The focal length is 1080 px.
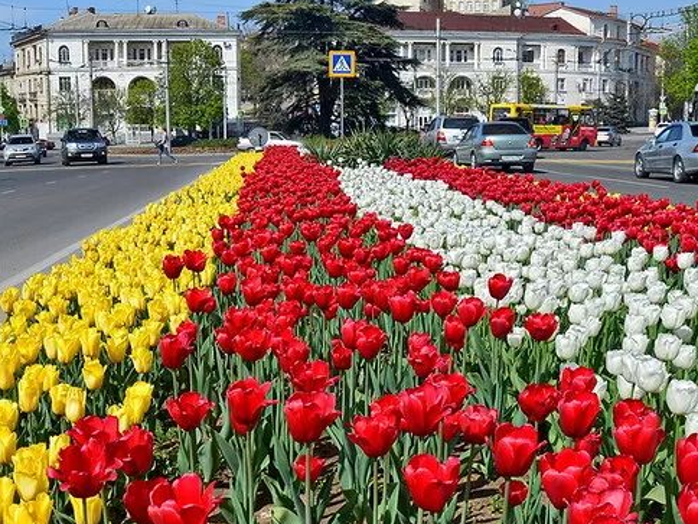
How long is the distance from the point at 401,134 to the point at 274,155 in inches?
205

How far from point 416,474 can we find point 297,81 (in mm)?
48531

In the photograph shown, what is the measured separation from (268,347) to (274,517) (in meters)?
0.70

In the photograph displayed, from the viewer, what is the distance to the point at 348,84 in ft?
158

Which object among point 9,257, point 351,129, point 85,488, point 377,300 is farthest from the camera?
point 351,129

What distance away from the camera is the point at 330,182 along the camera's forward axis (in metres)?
11.9

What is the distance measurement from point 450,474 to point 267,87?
1929 inches

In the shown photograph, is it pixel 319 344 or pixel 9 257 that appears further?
pixel 9 257

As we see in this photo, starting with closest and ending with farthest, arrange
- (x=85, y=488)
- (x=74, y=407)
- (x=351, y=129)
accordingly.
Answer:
(x=85, y=488) → (x=74, y=407) → (x=351, y=129)

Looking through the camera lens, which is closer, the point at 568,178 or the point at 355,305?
the point at 355,305

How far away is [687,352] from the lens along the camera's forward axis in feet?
11.1

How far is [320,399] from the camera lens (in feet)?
8.65

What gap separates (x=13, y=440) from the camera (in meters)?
2.73

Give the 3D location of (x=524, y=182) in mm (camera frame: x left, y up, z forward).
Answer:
(-1736, 785, 10685)

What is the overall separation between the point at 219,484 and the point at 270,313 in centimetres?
61

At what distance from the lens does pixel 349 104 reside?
1889 inches

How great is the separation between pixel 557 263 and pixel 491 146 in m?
25.9

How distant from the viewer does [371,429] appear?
241 centimetres

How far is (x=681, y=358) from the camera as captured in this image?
11.1 ft

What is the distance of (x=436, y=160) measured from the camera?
19.0 metres

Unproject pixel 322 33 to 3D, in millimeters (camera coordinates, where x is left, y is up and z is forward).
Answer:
(1216, 10426, 49660)

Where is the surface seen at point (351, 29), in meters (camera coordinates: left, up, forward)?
(-0.10, 10.52, 49.14)

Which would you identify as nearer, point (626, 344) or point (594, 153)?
point (626, 344)
